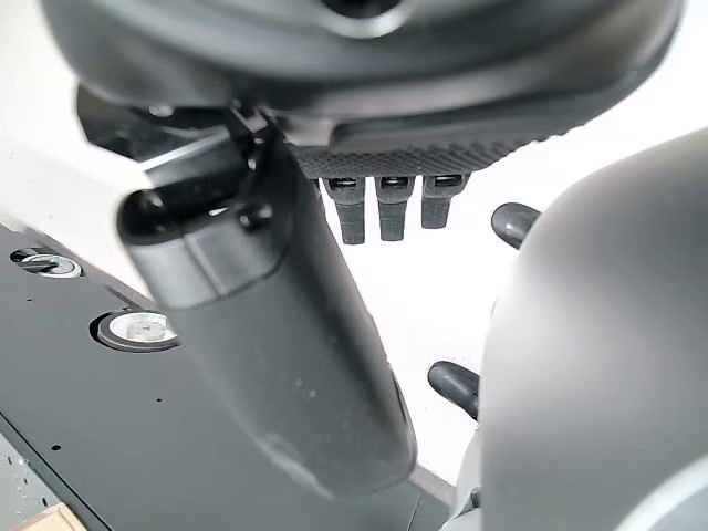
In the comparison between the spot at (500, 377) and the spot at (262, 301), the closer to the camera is the spot at (262, 301).
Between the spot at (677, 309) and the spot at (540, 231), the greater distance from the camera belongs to the spot at (540, 231).
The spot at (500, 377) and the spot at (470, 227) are 21.0 inches apart.
